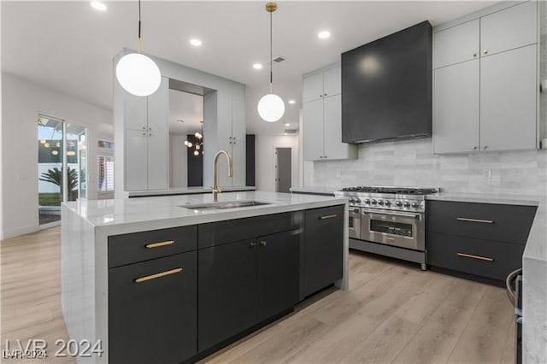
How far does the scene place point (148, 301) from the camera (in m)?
1.29

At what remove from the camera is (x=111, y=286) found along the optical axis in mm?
1177

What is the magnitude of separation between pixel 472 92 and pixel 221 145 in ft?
11.6

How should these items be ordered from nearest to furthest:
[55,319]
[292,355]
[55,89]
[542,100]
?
[292,355]
[55,319]
[542,100]
[55,89]

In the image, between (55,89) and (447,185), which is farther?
(55,89)

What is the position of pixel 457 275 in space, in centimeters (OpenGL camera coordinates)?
(197, -100, -289)

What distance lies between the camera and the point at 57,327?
1.96 metres

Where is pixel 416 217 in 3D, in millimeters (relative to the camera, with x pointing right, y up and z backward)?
(1611, -399, -3037)

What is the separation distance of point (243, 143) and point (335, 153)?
5.83ft

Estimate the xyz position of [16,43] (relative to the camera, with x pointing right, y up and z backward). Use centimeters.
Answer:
(-337, 182, -355)

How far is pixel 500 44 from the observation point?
270 cm

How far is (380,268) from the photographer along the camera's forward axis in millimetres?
3141

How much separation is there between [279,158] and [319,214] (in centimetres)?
878

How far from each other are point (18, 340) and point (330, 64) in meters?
4.55

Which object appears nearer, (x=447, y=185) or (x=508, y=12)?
(x=508, y=12)

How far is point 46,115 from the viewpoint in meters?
5.44

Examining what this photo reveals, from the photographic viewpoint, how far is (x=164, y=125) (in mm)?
4035

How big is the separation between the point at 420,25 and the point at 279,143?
8.03 meters

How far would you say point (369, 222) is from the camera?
3.45 meters

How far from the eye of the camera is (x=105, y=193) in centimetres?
855

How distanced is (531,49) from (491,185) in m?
1.36

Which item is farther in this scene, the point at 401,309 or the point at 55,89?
the point at 55,89

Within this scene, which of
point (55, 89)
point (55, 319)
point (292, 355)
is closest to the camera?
point (292, 355)
